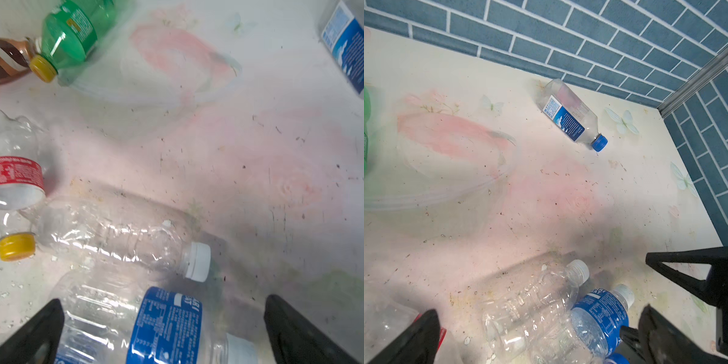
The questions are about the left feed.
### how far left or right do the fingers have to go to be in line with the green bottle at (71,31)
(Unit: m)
0.115m left

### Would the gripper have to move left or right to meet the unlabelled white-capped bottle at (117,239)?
left

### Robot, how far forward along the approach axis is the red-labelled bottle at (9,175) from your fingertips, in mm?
129mm

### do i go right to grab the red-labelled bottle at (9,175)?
no

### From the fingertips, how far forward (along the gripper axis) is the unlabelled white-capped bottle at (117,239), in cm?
11.9cm

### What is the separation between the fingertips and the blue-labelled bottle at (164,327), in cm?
6.2cm

